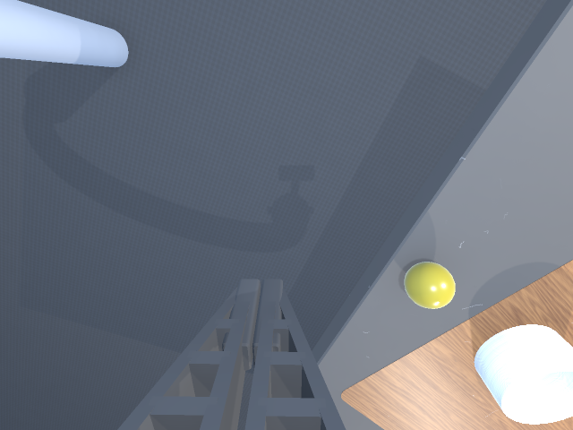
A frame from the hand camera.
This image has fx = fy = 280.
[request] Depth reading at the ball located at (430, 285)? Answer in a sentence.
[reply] Along the camera's viewing axis, the ball located at (430, 285) is 9.6 inches out.
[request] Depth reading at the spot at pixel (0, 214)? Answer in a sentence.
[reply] The spot at pixel (0, 214) lies at roughly 37.5 inches from the camera.
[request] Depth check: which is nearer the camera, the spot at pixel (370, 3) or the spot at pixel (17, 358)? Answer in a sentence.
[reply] Weighing the spot at pixel (370, 3) against the spot at pixel (17, 358) for camera distance, the nearer is the spot at pixel (370, 3).
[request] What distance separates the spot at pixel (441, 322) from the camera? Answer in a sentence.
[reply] Looking through the camera, the spot at pixel (441, 322) is about 12.3 inches away.
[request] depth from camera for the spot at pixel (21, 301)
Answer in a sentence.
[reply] Seen from the camera, the spot at pixel (21, 301) lies at a depth of 43.9 inches.
